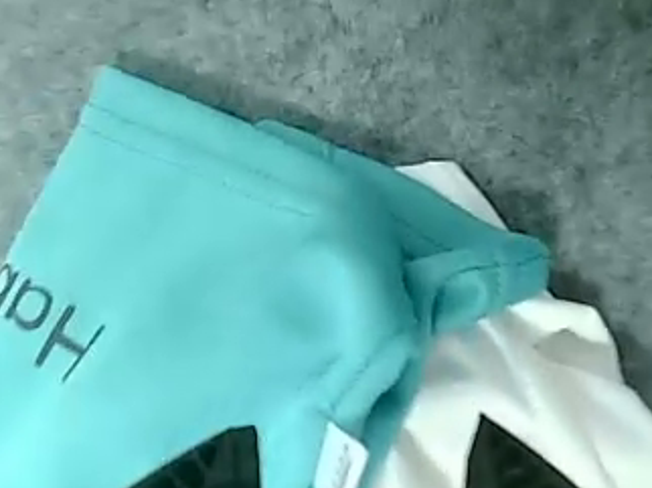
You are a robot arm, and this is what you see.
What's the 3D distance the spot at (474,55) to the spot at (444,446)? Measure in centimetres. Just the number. 9.6
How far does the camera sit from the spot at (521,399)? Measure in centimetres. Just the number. 20.1
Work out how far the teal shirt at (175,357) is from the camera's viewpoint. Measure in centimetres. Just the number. 21.0
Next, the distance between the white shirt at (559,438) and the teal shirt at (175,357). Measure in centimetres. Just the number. 8.8
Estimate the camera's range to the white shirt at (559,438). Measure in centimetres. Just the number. 19.7
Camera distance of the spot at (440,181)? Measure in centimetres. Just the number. 22.7
